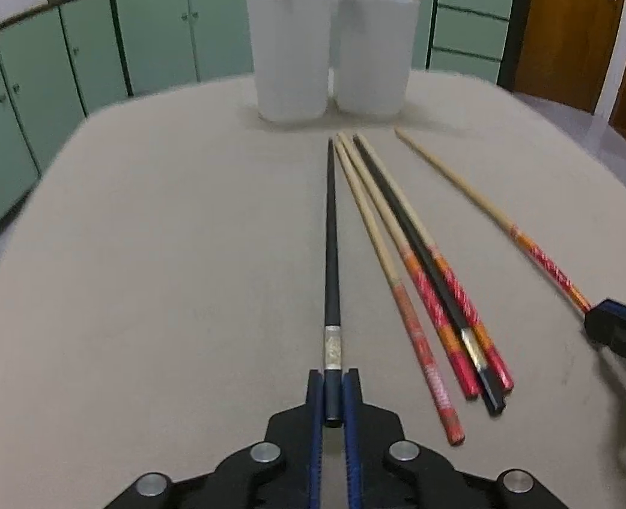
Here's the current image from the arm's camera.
Distance from camera: which is greater, the spot at (568, 126) or the black chopstick seen at (330, 237)? The spot at (568, 126).
does the spot at (431, 490) exceed 8.1 cm in distance from the camera
Answer yes or no. No.
Has the spot at (237, 357) got more than 30 cm of space between it and the camera? Answer yes or no. No.
